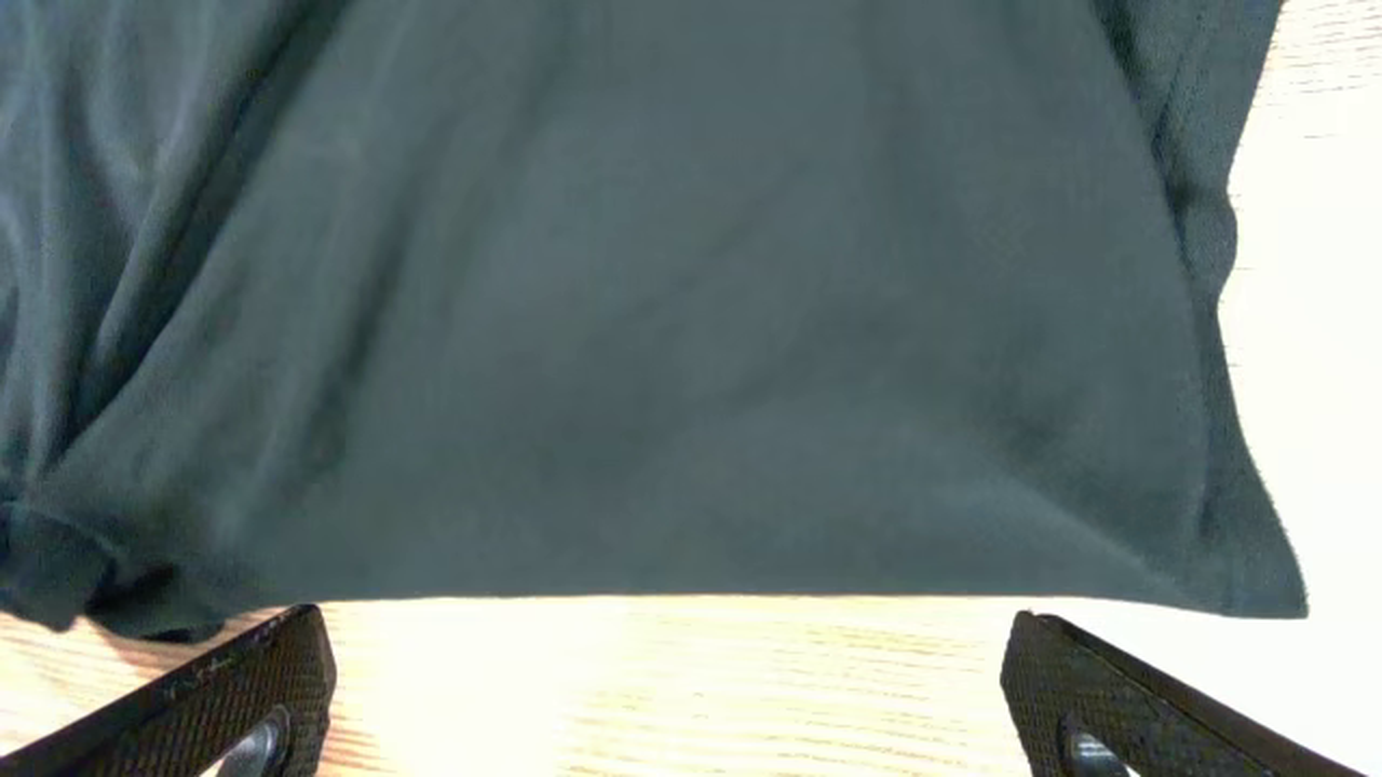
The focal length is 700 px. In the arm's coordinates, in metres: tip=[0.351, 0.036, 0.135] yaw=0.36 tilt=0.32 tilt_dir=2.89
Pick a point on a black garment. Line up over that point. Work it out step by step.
Black garment: at (588, 294)
Spot straight below the gripper: (801, 388)
Offset right in the picture ≈ -0.075 m
Offset up in the picture ≈ 0.027 m
Picture right, in the arm's axes = (cos(yaw), sin(yaw)) = (cos(0.36), sin(0.36)) = (0.936, 0.352)
Picture up, in the arm's axes = (-sin(yaw), cos(yaw)) = (-0.352, 0.936)
Move = offset right · picture right + offset up · picture up = -0.075 · (0.936, 0.352) + 0.027 · (-0.352, 0.936) = (-0.080, -0.001) m
New position = tip + move = (0.351, 0.036) + (-0.080, -0.001) = (0.271, 0.035) m
Length of the move = √((-0.080)² + (-0.001)²) = 0.080 m
Lined up already (within 0.02 m)? 0.080 ≥ 0.02, so no
